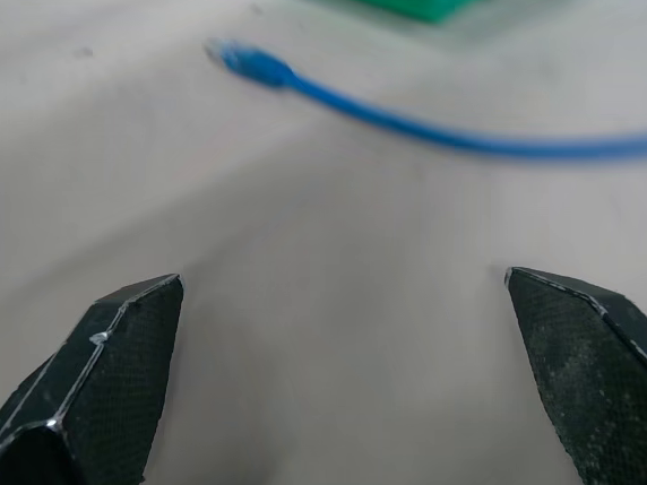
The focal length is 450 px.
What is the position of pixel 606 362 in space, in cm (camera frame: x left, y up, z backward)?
(-4.3, -1.8, -6.8)

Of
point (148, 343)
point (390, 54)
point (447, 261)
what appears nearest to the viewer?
point (148, 343)

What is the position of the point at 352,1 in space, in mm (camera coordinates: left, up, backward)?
(-13, 106, -193)

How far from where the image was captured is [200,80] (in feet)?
0.534

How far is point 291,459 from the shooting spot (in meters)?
0.082

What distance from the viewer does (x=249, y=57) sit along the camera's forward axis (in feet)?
0.532

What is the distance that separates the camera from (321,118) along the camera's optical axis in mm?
143

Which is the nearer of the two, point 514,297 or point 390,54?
point 514,297

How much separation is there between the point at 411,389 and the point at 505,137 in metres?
0.079

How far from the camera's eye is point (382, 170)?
0.414 ft

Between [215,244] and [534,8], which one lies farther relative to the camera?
[534,8]

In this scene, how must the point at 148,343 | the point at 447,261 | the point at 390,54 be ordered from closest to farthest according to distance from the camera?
the point at 148,343
the point at 447,261
the point at 390,54

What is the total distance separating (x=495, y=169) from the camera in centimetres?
12.2

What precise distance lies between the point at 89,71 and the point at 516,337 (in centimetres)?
18.0

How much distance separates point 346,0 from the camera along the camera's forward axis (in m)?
0.195

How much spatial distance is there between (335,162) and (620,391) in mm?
88

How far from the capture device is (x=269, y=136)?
0.140 m

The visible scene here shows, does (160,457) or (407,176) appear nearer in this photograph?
(160,457)

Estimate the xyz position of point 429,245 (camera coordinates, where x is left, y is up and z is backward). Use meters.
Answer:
(-0.026, -0.001, -0.110)

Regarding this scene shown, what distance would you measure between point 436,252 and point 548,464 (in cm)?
4.8

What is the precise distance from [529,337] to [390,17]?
0.473ft

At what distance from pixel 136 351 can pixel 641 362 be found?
76mm

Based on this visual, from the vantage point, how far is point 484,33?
0.169 metres
